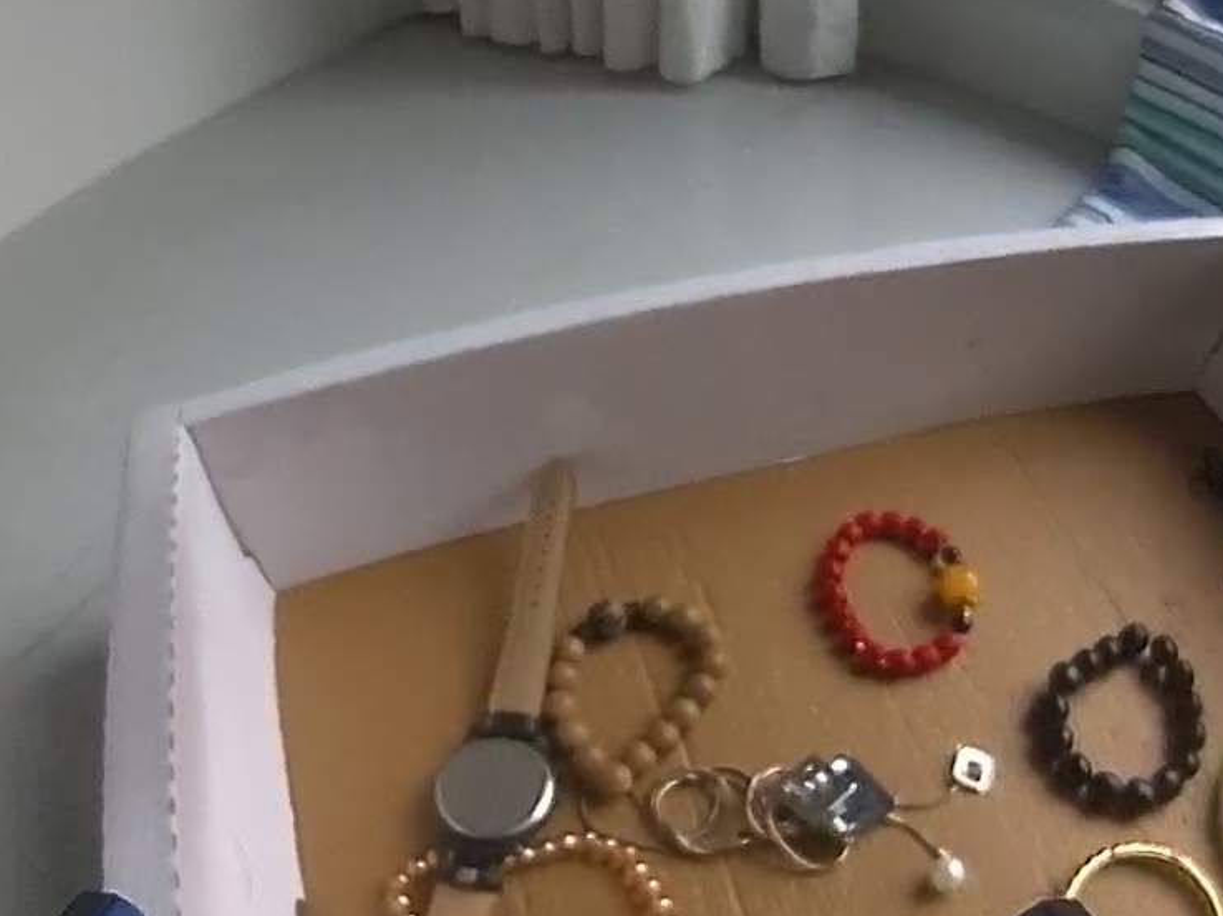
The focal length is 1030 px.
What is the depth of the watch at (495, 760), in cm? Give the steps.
True size ≈ 3.5 cm
Opposite edges: (457, 747), (556, 781)
Size in the image = √((556 - 457)² + (781 - 747)²) = 105 px
Depth = focal length × true size / size in the image = 1030 × 3.5 / 105 = 34.3 cm
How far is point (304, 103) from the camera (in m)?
0.69
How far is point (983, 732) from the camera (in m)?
0.33
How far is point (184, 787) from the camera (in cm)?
23.9
